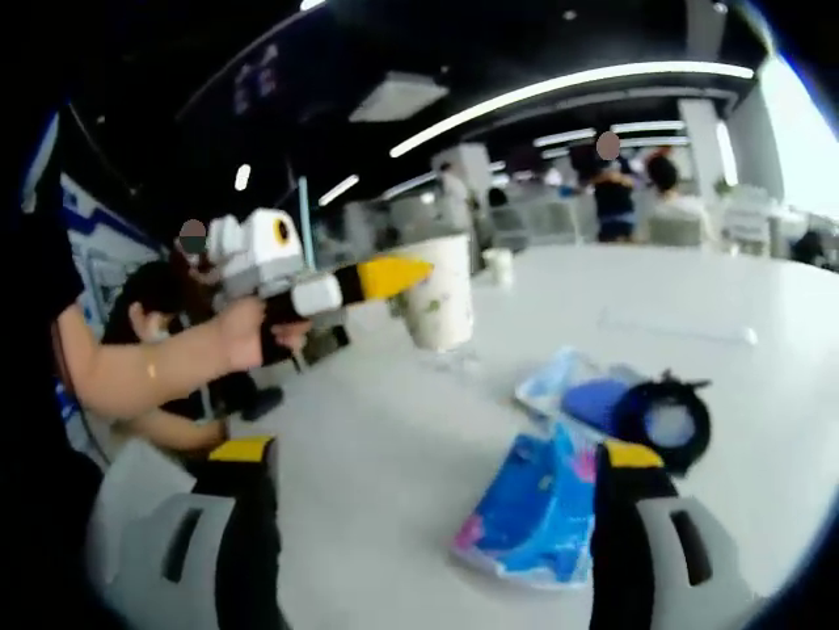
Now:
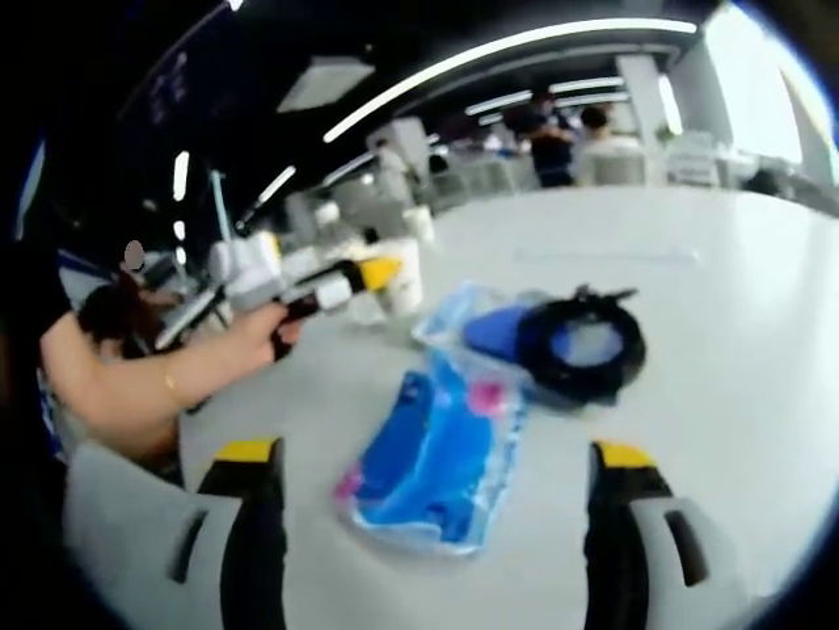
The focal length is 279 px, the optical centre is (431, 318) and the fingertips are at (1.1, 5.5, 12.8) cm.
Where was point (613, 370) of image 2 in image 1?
[685, 450]
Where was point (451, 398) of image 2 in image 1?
[567, 466]
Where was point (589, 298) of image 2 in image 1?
[673, 384]
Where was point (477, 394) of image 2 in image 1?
[582, 461]
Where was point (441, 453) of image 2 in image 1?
[559, 513]
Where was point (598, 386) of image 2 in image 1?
[676, 464]
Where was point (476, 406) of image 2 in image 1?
[581, 471]
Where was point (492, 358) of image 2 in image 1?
[590, 428]
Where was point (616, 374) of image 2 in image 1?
[687, 453]
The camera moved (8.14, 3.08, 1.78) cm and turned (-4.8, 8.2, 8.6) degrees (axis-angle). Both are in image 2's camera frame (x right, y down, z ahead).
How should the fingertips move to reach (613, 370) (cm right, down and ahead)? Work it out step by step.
In image 1: (685, 450)
Lens distortion: too large to triangulate
Estimated depth ~ 15.0 cm
Right of the camera ~ 11.7 cm
Down from the camera ~ 3.3 cm
From the fingertips = (right, down, depth) - fingertips = (11.7, 3.3, 15.0) - (1.1, 5.5, 12.8) = (10.6, -2.2, 2.2) cm
Between the fingers? no
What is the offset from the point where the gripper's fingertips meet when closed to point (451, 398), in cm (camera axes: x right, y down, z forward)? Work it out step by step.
In image 1: (567, 466)
Lens distortion: too large to triangulate
Estimated depth ~ 18.3 cm
Right of the camera ~ 1.4 cm
Down from the camera ~ 5.4 cm
From the fingertips = (right, down, depth) - fingertips = (1.4, 5.4, 18.3) - (1.1, 5.5, 12.8) = (0.3, -0.1, 5.5) cm
Between the fingers? no
